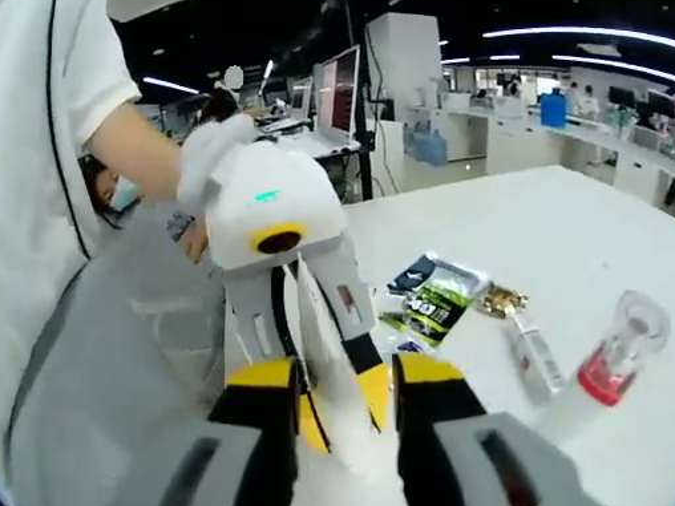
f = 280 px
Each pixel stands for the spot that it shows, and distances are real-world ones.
Input: Based on this photo, what's the distance between the spot at 245,328 and the spot at 552,79? Tell me briefly.
Output: roughly 607.1 cm
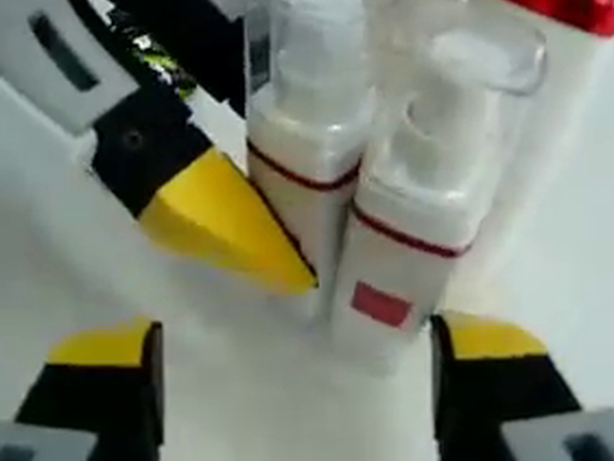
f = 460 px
Input: Based on this photo, what's the distance between the spot at 499,53 and the spot at 278,7? Tell me briefly.
Output: roughly 4.3 cm
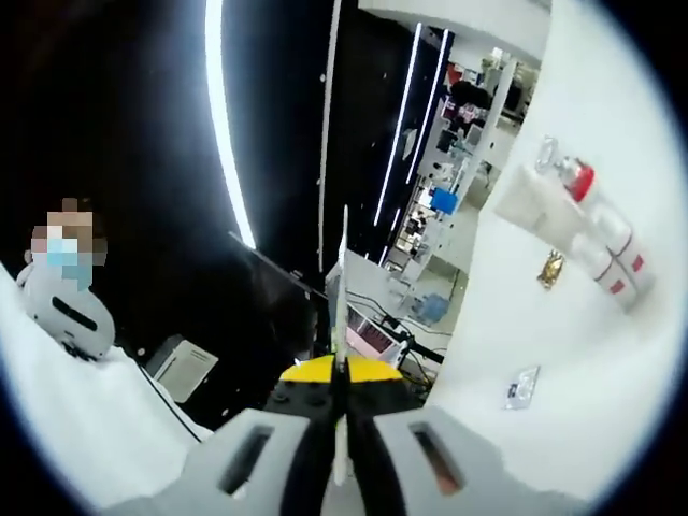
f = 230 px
Input: Based on this photo, what's the distance between the spot at 377,353 and the spot at 341,190? Tell me briefly.
Output: roughly 350.5 cm
